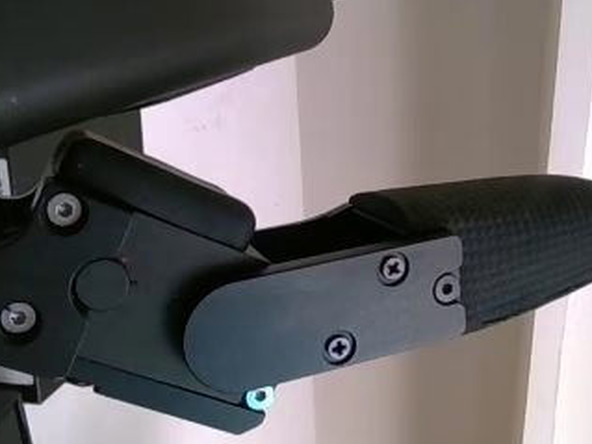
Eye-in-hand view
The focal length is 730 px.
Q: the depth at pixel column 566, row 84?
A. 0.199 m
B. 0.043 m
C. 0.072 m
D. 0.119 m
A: A
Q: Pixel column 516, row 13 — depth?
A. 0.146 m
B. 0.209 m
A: B
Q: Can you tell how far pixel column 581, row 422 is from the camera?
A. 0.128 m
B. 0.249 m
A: B
